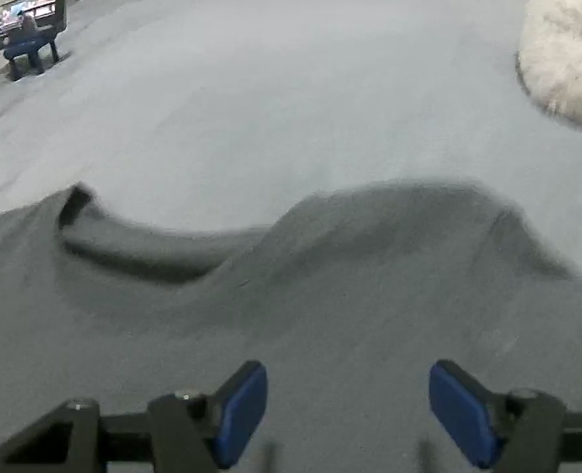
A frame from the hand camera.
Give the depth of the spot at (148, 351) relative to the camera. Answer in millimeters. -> 236
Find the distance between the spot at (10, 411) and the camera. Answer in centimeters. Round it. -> 22
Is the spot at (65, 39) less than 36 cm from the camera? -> No.
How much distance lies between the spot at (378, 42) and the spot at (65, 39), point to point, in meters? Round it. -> 0.58
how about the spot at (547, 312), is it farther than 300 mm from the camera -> No.
